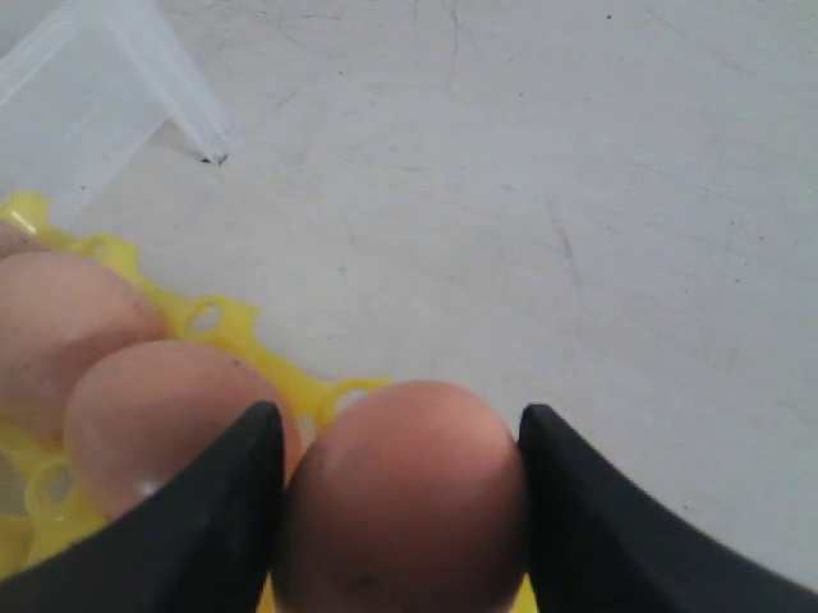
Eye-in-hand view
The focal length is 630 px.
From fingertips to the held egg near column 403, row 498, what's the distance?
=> roughly 2.9 centimetres
